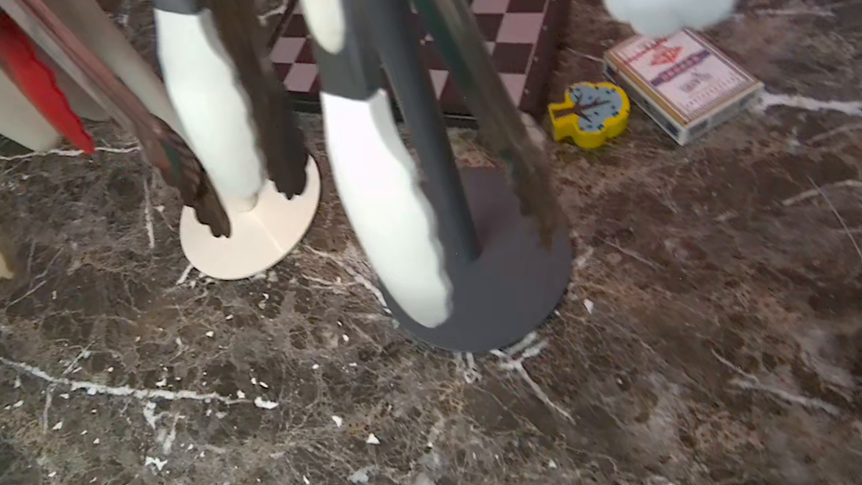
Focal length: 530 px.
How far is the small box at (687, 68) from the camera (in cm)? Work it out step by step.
Actual size ≈ 6.8 cm
Edge pixels: (647, 113), (711, 43)
Size in the image = √((711 − 647)² + (113 − 43)²) = 95 px
Distance from the camera = focal length × actual size ÷ size in the image = 530 × 6.8 ÷ 95 = 37.9 cm
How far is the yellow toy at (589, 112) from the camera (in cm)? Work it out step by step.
Actual size ≈ 5.2 cm
Edge pixels: (589, 82), (589, 149)
Size in the image = 149 − 82 = 67 px
Distance from the camera = focal length × actual size ÷ size in the image = 530 × 5.2 ÷ 67 = 41.1 cm
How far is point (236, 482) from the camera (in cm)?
36.7
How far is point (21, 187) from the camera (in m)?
0.611
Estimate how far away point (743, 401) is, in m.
0.297
